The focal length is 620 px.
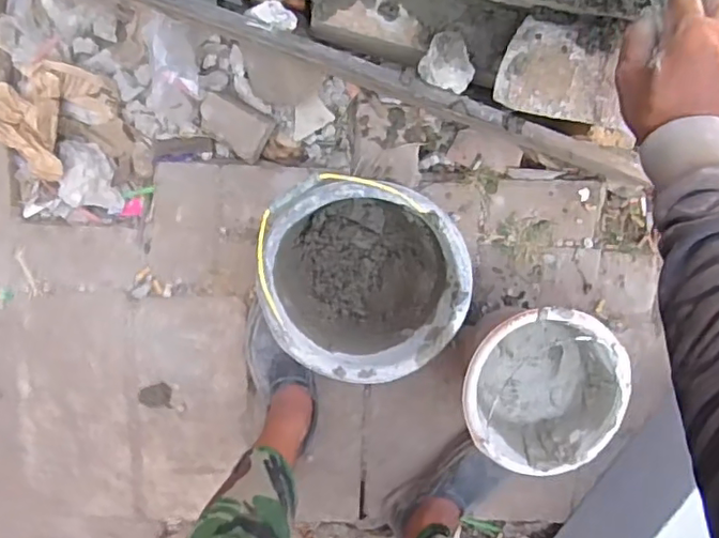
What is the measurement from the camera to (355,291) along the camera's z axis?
1025 millimetres

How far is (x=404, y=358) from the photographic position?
2.948 ft

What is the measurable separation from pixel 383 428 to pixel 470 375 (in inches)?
10.73

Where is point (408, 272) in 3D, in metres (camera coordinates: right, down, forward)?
(0.077, 0.004, 0.974)

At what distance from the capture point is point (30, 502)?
1116 mm

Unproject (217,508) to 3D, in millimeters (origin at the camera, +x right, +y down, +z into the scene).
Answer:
(-168, 284, 765)

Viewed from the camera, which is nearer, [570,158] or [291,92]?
[570,158]

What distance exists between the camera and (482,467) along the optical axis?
1081 mm

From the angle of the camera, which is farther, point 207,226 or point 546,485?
point 546,485

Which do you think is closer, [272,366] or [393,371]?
[393,371]

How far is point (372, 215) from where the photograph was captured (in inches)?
39.63

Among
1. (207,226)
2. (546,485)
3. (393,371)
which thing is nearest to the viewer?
(393,371)

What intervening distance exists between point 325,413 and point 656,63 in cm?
80.8

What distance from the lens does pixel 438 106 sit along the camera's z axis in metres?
0.77

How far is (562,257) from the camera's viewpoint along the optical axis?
3.503 ft

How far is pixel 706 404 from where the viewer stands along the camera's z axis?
375 mm

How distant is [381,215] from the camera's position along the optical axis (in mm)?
1005

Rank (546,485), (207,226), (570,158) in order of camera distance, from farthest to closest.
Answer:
(546,485) → (207,226) → (570,158)

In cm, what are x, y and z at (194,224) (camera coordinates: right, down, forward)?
(-26.7, -7.4, 100.6)

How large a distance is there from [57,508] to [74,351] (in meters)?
0.29

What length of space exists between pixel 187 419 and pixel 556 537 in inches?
27.80

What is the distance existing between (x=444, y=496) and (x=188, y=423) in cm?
44.8

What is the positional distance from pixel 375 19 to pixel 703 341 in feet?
1.82
